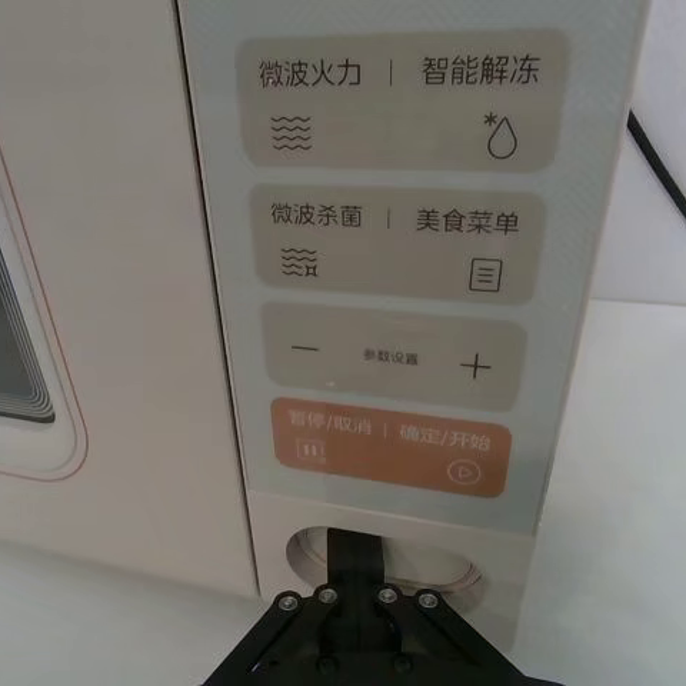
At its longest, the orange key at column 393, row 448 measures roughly 5.8 centimeters.
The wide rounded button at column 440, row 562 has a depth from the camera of 16.4 centimeters.
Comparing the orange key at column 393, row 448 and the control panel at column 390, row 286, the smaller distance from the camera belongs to the control panel.
